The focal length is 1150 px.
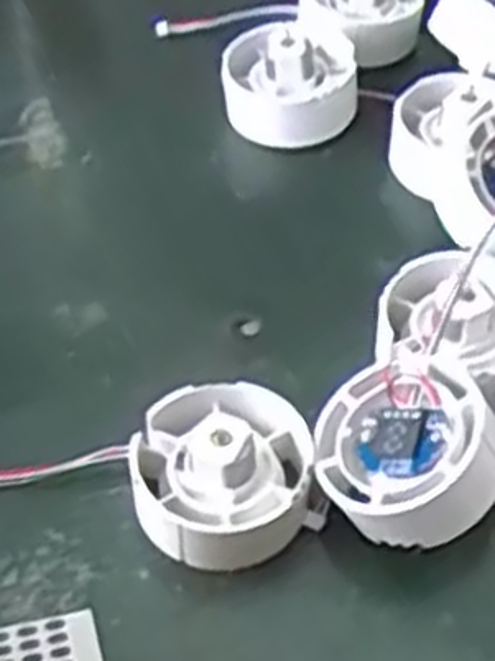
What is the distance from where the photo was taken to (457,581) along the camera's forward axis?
1.130 feet

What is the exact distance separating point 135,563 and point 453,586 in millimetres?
97

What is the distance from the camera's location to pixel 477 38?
19.41 inches

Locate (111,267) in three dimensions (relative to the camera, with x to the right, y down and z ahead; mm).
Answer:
(-51, -23, 437)

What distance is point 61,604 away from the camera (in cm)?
33.9

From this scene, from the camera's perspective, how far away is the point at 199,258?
1.471 ft

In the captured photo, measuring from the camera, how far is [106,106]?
1.636ft

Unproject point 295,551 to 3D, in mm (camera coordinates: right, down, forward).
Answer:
(15, 69, 354)

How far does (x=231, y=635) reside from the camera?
1.096 feet

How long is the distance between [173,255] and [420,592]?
17.0 cm

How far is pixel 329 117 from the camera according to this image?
1.543 ft

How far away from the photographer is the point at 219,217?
0.462m

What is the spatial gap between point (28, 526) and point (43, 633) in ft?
0.120

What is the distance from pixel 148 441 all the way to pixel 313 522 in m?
0.057

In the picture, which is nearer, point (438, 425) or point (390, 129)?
point (438, 425)

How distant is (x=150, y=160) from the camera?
0.474 metres

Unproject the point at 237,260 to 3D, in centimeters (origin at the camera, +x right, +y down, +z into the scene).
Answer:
(-0.4, -2.7, 45.2)

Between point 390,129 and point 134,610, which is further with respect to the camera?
point 390,129

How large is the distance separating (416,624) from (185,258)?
175mm

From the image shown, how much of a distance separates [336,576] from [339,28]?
0.265 metres
